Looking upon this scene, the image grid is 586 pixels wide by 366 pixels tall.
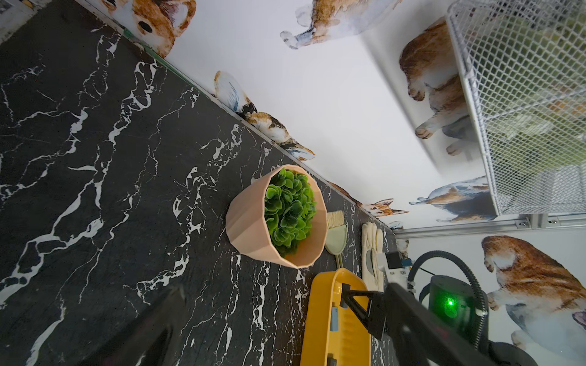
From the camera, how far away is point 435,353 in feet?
0.221

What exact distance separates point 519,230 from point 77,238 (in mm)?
1113

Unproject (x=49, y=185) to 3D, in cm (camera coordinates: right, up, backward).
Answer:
(-24.4, -0.6, -21.0)

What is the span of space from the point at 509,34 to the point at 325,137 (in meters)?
0.308

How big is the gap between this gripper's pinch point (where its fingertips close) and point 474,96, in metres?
0.236

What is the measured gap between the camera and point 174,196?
293mm

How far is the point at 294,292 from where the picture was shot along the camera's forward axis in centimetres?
40.9

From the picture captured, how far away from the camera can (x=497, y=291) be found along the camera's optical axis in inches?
26.46

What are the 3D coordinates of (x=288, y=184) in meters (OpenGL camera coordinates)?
(0.003, -0.007, -0.300)

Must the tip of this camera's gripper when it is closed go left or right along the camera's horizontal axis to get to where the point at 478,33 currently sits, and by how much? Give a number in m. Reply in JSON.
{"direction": "right", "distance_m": 0.179}

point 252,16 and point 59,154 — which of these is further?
point 252,16

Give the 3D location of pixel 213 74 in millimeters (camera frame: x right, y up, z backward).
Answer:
(-132, 176, -367)

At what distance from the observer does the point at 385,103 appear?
0.375 m

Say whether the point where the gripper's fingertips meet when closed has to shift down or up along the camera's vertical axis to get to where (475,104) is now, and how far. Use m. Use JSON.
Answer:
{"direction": "up", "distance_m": 0.118}

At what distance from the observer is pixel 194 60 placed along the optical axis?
0.349 m

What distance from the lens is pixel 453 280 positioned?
321 millimetres

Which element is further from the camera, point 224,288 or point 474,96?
point 224,288

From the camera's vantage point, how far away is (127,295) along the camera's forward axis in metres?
0.233

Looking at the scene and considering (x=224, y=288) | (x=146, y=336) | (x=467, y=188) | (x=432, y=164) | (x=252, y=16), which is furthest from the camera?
(x=467, y=188)

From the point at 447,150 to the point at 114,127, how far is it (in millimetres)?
613

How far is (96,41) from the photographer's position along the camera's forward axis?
0.880 feet

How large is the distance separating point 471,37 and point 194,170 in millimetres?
360

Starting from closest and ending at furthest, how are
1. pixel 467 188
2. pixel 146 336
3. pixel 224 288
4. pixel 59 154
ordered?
pixel 146 336 → pixel 59 154 → pixel 224 288 → pixel 467 188

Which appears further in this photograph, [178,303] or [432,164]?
[432,164]

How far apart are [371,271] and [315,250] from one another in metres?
0.429

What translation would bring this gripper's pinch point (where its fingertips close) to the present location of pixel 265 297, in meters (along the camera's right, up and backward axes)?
(-0.038, -0.145, -0.264)

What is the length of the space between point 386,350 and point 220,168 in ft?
2.277
